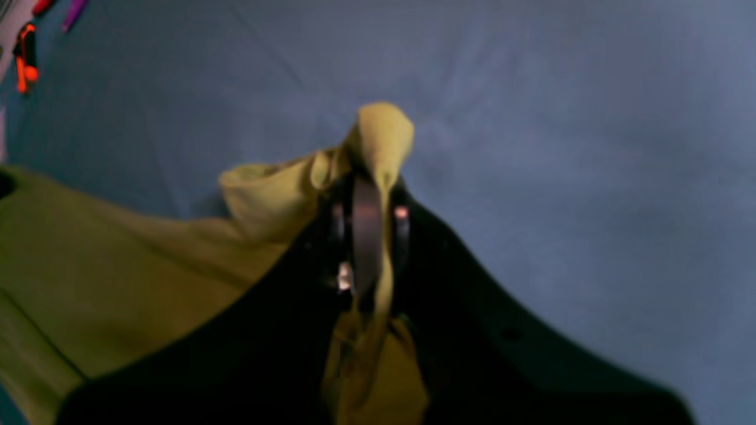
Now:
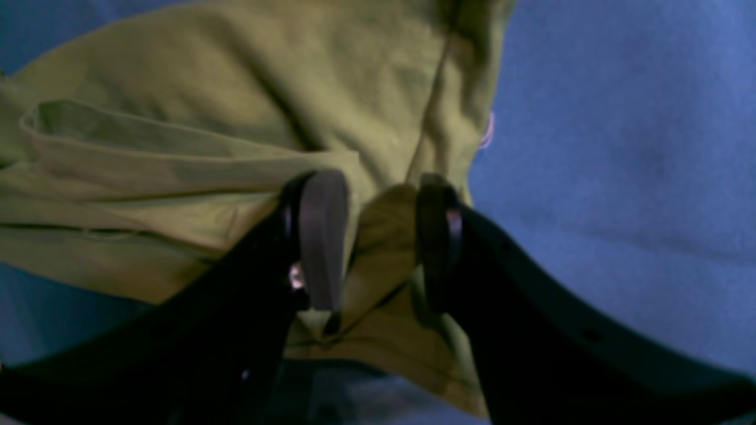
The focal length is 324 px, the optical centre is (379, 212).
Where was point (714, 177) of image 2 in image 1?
out of view
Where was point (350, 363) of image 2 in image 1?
out of view
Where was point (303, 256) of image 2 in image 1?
on the gripper
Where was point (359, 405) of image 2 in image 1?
out of view
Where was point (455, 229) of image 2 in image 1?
on the gripper
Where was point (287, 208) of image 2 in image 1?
on the gripper
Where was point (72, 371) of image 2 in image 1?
on the gripper
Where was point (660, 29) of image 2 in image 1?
out of view
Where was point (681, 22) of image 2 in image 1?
out of view
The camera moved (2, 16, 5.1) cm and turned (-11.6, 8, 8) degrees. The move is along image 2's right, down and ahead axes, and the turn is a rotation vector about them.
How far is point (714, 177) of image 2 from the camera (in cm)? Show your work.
Same point in image 1: out of view, so can't triangulate
Depth by eye ~ 12.0 cm
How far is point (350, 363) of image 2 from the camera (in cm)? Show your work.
Same point in image 1: out of view, so can't triangulate
Depth by eye ~ 13.4 cm
